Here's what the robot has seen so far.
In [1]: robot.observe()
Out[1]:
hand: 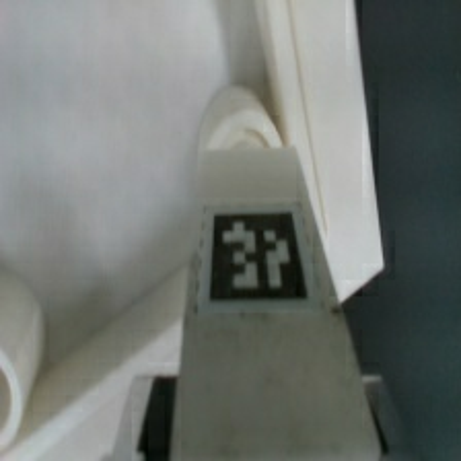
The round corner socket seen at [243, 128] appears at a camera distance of 12.0 centimeters.
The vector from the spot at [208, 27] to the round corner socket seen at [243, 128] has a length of 3.1 centimeters.
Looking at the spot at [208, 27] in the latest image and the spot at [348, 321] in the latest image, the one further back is the spot at [348, 321] in the latest image.
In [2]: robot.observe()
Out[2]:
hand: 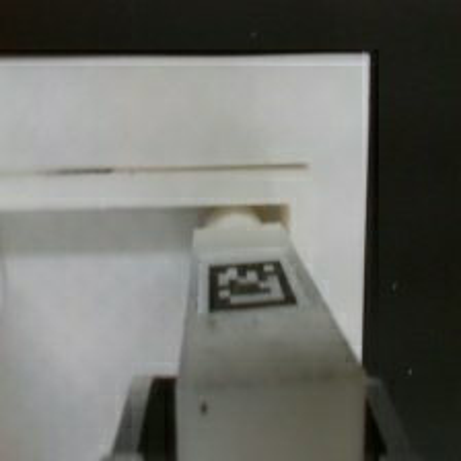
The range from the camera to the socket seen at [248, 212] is 12.0 centimeters.
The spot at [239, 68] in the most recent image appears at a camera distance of 11.0 centimeters.
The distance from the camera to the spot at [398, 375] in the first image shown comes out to 19.0 centimeters.
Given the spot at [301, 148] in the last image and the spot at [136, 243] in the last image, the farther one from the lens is the spot at [136, 243] in the last image.
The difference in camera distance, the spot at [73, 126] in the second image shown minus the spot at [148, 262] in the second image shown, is -3.2 centimeters.
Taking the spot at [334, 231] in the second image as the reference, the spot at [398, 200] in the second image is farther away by 2.9 centimeters.
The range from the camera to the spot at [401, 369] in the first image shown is 19.0 centimeters.
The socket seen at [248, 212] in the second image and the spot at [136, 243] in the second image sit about 5.3 centimeters from each other.
